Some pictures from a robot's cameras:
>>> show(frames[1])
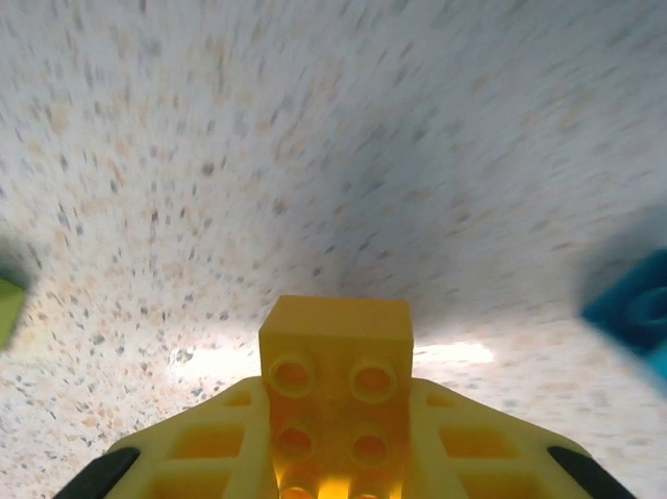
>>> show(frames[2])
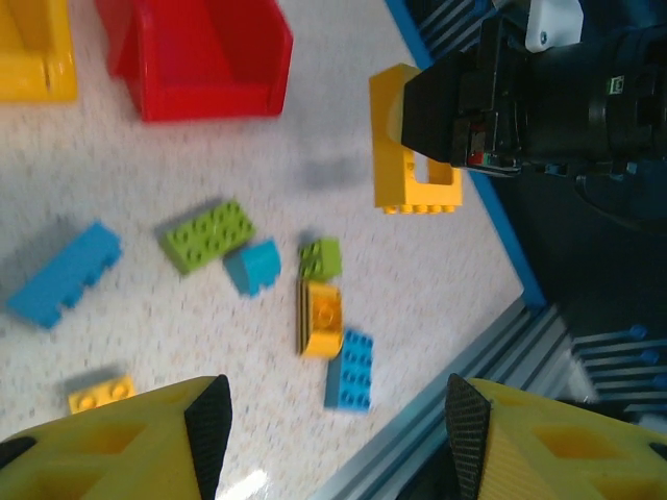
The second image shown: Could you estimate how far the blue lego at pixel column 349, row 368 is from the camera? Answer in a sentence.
Looking through the camera, the blue lego at pixel column 349, row 368 is about 12.9 in away.
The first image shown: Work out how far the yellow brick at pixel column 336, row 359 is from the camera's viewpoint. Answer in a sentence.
The range from the camera to the yellow brick at pixel column 336, row 359 is 3.2 in.
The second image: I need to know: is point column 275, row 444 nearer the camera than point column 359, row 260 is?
Yes.
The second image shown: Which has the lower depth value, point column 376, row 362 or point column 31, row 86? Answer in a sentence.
Of point column 31, row 86 and point column 376, row 362, the one nearer the lens is point column 31, row 86.
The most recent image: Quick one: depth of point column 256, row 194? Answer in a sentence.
Along the camera's viewing axis, point column 256, row 194 is 13.7 in out.
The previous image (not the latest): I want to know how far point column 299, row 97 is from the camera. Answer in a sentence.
Seen from the camera, point column 299, row 97 lies at a depth of 4.5 in.
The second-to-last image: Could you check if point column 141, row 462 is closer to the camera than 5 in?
Yes.
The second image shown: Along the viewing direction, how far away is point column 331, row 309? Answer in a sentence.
Point column 331, row 309 has a depth from the camera of 13.1 in.
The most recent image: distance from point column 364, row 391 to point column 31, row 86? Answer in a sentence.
The vector from point column 364, row 391 to point column 31, row 86 has a length of 12.1 in.
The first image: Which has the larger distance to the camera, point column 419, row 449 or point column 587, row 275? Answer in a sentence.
Of point column 419, row 449 and point column 587, row 275, the camera is farther from point column 587, row 275.
